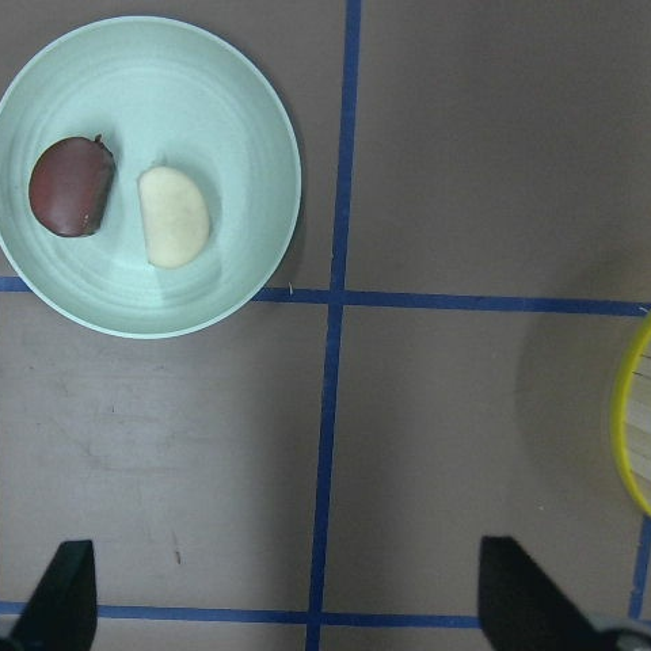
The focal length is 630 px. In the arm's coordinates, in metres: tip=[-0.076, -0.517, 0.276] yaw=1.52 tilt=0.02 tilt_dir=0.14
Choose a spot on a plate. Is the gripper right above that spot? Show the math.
Plate: at (171, 95)
Going straight down, the gripper lands at: (250, 358)
Error right in the picture ≈ -0.050 m
Error up in the picture ≈ 0.177 m
Picture right, in the arm's axes = (cos(yaw), sin(yaw)) = (cos(1.52), sin(1.52)) = (0.051, 0.999)
Picture up, in the arm's axes = (-sin(yaw), cos(yaw)) = (-0.999, 0.051)
Move = error right · picture right + error up · picture up = -0.050 · (0.051, 0.999) + 0.177 · (-0.999, 0.051) = (-0.179, -0.041) m
Goal = tip + move = (-0.076, -0.517) + (-0.179, -0.041) = (-0.255, -0.558) m
Length of the move = √((-0.179)² + (-0.041)²) = 0.184 m
Lined up (within 0.02 m)? 0.184 ≥ 0.02, so no
